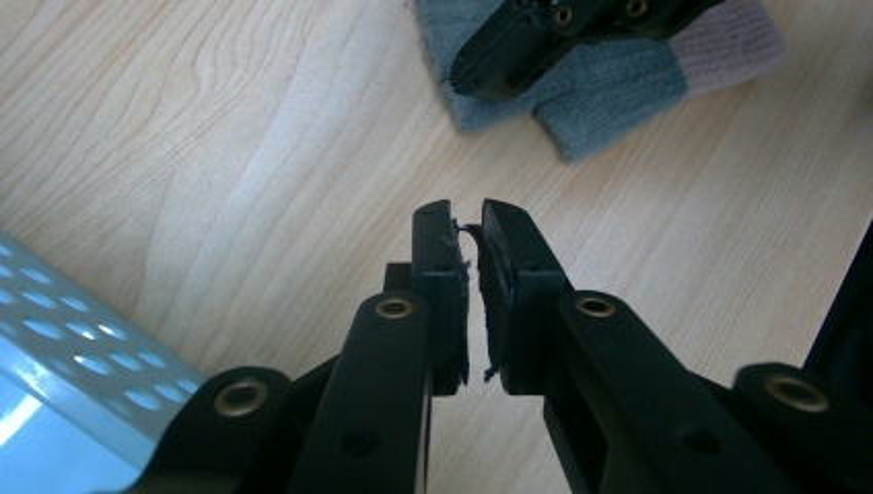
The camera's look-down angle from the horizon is 77°.
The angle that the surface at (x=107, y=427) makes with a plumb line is 86°.
